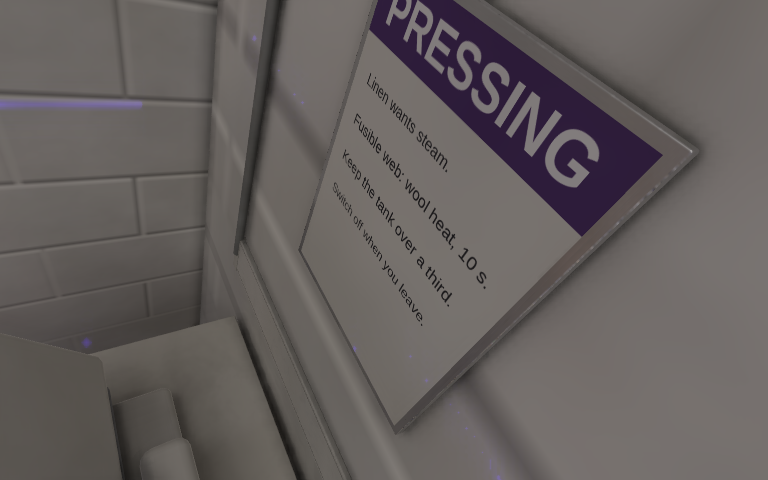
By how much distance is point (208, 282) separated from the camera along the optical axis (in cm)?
134.6

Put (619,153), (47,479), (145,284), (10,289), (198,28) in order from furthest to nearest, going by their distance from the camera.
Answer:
(145,284) → (10,289) → (198,28) → (47,479) → (619,153)

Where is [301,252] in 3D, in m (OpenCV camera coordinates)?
(-0.135, 0.020, 0.640)

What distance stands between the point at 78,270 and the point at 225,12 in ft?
2.798

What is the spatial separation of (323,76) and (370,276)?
0.892ft

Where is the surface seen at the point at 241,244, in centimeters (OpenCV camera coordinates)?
(-33.1, 1.0, 91.0)

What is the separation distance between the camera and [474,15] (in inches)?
11.89

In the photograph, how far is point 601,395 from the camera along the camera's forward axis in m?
0.282

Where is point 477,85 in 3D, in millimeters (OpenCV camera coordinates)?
(74, -122, 310)

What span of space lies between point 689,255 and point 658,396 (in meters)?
0.095

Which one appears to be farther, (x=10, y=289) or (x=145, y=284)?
(x=145, y=284)

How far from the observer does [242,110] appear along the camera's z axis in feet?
2.599

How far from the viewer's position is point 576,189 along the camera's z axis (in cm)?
26.0

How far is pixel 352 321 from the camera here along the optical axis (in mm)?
538

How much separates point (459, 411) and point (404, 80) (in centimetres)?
33.9

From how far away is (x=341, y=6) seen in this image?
0.461 meters

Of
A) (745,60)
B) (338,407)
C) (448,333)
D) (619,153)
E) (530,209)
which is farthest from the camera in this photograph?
(338,407)

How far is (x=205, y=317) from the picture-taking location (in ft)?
4.921

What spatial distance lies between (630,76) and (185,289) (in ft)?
4.914

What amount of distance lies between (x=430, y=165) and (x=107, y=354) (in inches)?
35.73

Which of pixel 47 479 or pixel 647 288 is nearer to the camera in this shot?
pixel 647 288

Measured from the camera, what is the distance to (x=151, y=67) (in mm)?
834
